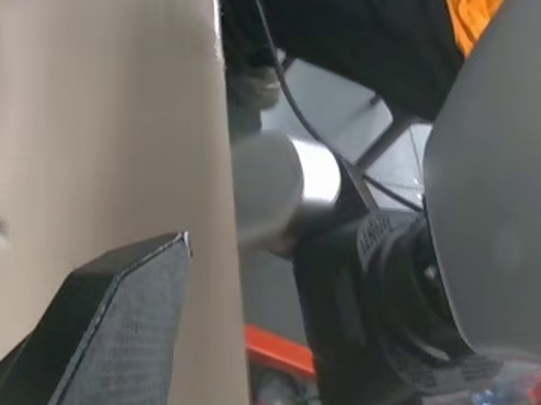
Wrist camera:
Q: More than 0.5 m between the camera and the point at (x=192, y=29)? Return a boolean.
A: false
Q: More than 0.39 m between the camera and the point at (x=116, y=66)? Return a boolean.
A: false
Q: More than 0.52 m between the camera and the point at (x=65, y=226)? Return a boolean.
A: false
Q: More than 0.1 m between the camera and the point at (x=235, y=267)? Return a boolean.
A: true
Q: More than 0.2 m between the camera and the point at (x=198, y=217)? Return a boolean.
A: true
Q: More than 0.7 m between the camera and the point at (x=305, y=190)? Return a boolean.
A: false
